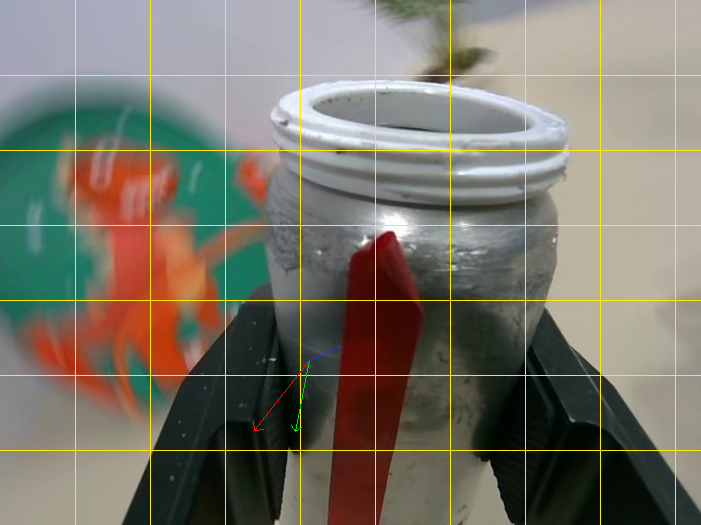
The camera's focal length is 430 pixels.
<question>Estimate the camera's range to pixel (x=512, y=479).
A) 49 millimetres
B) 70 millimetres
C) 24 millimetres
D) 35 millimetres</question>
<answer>B)</answer>
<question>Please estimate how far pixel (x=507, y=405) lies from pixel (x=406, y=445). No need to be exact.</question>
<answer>18 millimetres</answer>
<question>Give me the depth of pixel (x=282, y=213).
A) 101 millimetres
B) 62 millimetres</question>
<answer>B)</answer>
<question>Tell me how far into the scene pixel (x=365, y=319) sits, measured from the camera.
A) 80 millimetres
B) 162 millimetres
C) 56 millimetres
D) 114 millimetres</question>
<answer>C)</answer>
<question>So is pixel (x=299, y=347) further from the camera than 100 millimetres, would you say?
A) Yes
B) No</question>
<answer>B)</answer>
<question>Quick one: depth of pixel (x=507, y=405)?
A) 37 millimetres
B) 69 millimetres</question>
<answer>B)</answer>
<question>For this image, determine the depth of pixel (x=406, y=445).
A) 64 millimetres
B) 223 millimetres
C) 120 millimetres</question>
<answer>A)</answer>
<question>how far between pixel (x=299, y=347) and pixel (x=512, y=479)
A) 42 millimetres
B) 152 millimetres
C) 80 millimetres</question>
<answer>A)</answer>
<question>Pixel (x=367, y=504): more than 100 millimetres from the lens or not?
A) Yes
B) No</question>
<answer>B)</answer>
